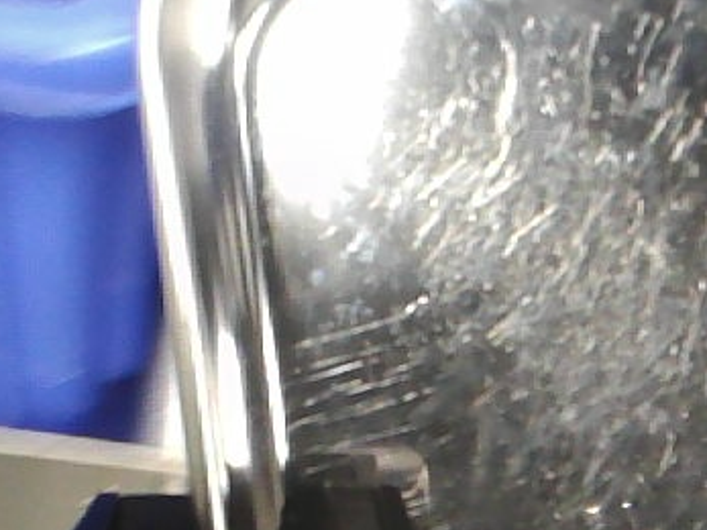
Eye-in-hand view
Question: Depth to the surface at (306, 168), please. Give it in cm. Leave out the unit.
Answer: 14.1

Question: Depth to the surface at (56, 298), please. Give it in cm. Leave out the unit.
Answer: 27.5

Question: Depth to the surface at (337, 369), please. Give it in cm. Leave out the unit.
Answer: 14.8

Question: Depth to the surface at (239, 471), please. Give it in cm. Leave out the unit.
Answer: 12.2

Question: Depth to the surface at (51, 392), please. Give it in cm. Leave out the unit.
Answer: 30.6

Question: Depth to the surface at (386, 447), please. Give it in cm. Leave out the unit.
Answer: 15.2

